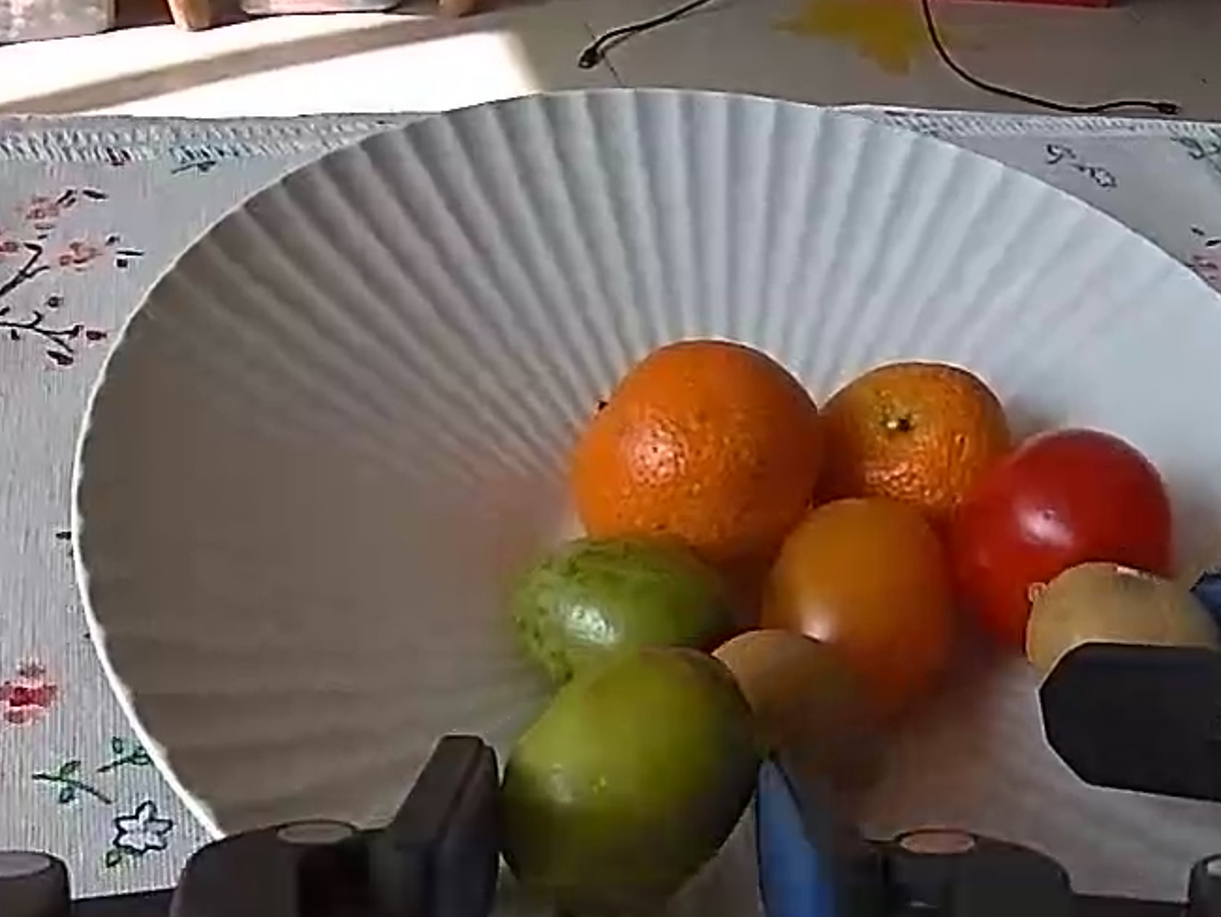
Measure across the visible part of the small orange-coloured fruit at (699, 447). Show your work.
Real size ≈ 3.7 cm
Opposite edges: (586, 424), (818, 471)
Apparent size = √((818 − 586)² + (471 − 424)²) = 237 px
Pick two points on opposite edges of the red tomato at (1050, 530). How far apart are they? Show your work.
Real size ≈ 3.5 cm
Opposite edges: (956, 580), (1155, 475)
Apparent size = √((1155 − 956)² + (580 − 475)²) = 225 px
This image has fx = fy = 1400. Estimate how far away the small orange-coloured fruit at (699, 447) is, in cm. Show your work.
Distance = focal length × real size / apparent size = 1400 × 3.7 / 237 = 21.9 cm
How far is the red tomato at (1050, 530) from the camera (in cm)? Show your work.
Distance = focal length × real size / apparent size = 1400 × 3.5 / 225 = 21.8 cm
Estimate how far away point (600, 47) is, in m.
1.126
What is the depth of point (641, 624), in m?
0.196
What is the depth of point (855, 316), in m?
0.273
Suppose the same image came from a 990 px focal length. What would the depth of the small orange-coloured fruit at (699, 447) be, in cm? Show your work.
Distance = focal length × real size / apparent size = 990 × 3.7 / 237 = 15.5 cm
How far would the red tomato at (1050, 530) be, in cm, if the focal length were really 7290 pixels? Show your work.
Distance = focal length × real size / apparent size = 7290 × 3.5 / 225 = 113.4 cm
